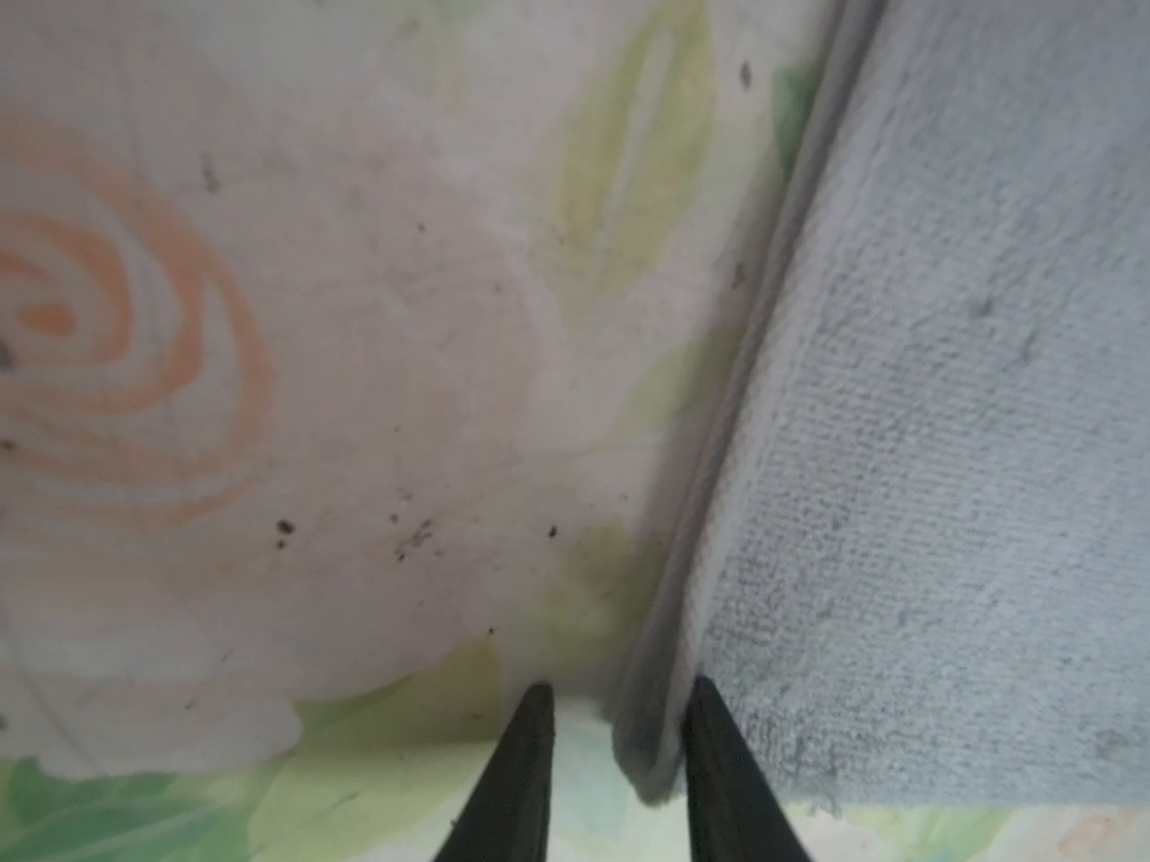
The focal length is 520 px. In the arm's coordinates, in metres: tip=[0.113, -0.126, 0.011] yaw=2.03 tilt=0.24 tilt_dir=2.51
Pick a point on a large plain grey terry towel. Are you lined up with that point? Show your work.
Large plain grey terry towel: at (1024, 580)
Going straight down, the gripper lands at: (614, 700)
Gap right in the picture ≈ 0.079 m
Gap up in the picture ≈ 0.018 m
Picture right, in the arm's axes = (cos(yaw), sin(yaw)) = (cos(2.03), sin(2.03)) = (-0.443, 0.896)
Picture up, in the arm's axes = (-sin(yaw), cos(yaw)) = (-0.896, -0.443)
Move = gap right × picture right + gap up × picture up = 0.079 × (-0.443, 0.896) + 0.018 × (-0.896, -0.443) = (-0.051, 0.063) m
Goal = tip + move = (0.113, -0.126) + (-0.051, 0.063) = (0.062, -0.063) m
Distance to move = √((-0.051)² + 0.063²) = 0.081 m
Lined up (within 0.02 m)? 0.081 ≥ 0.02, so no
